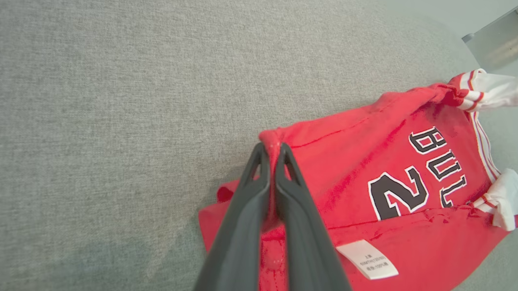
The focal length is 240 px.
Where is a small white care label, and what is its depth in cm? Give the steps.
Location: (367, 258)
Endpoints: (350, 243), (386, 277)
Span in pixels = √((386 - 350)² + (277 - 243)²) = 50 px
Physical span ≈ 3.4 cm
Depth = focal length · physical span / span in pixels = 240 · 3.4 / 50 = 16.3 cm
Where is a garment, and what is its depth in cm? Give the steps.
Location: (400, 171)
Endpoints: (398, 93), (458, 283)
Span in pixels = √((458 - 398)² + (283 - 93)²) = 199 px
Physical span ≈ 20.2 cm
Depth = focal length · physical span / span in pixels = 240 · 20.2 / 199 = 24.4 cm
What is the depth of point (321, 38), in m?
0.263
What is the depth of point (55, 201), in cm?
12.2
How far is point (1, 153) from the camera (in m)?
0.118
